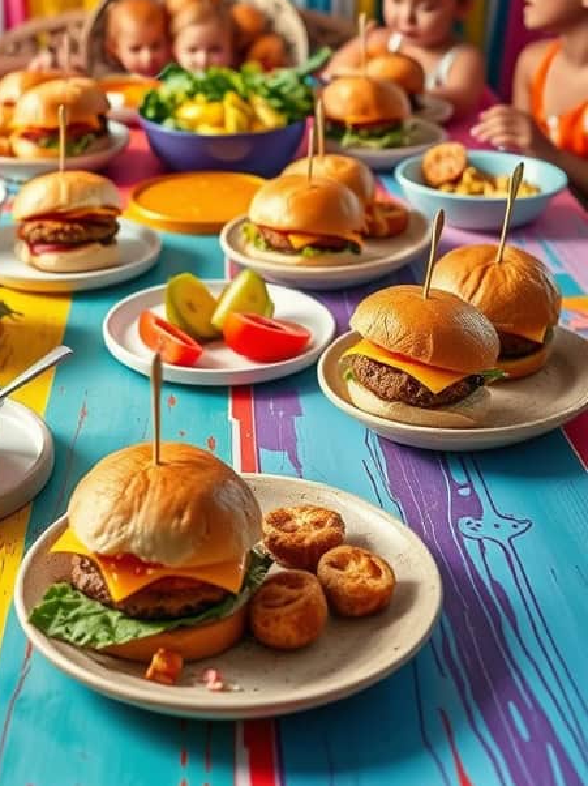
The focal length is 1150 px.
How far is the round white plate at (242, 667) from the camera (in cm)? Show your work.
Edge pixels: (29, 643), (430, 552)
Physical size ≈ 37.1 cm
Apparent size = sqrt((430 - 29)^2 + (643 - 552)^2) = 411 px
Distance from the camera = focal length * physical size / apparent size = 1150 * 37.1 / 411 = 103.8 cm
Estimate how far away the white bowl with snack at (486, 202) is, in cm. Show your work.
Edge pixels: (394, 177), (567, 190)
Physical size ≈ 34.4 cm
Apparent size = sqrt((567 - 394)^2 + (190 - 177)^2) = 173 px
Distance from the camera = focal length * physical size / apparent size = 1150 * 34.4 / 173 = 228.7 cm
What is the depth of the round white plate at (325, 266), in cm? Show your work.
Edge pixels: (221, 247), (429, 241)
Physical size ≈ 35.1 cm
Apparent size = sqrt((429 - 221)^2 + (247 - 241)^2) = 208 px
Distance from the camera = focal length * physical size / apparent size = 1150 * 35.1 / 208 = 194.1 cm
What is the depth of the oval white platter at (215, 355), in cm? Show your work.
Edge pixels: (102, 334), (334, 337)
Physical size ≈ 34.4 cm
Apparent size = sqrt((334 - 102)^2 + (337 - 334)^2) = 232 px
Distance from the camera = focal length * physical size / apparent size = 1150 * 34.4 / 232 = 170.5 cm
